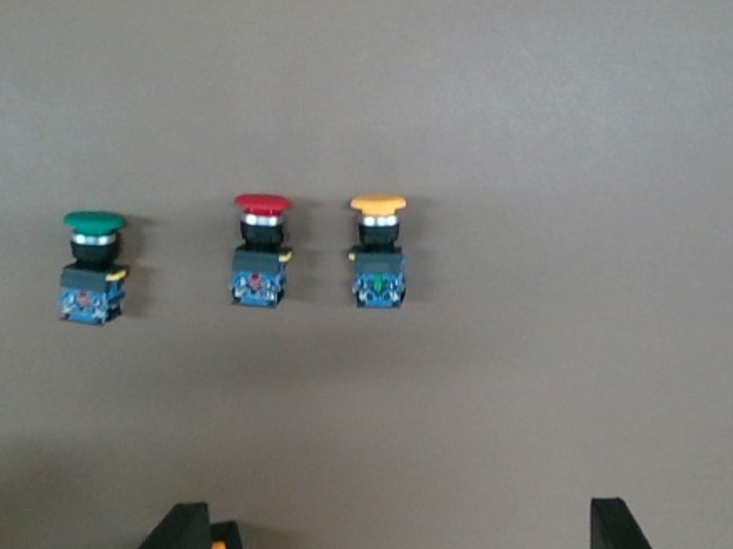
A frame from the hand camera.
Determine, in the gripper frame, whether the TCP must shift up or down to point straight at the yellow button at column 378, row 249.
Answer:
up
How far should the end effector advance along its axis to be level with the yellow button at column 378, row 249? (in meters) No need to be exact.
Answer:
about 0.30 m
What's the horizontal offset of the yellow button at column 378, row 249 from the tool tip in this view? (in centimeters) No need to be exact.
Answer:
left: 3 cm
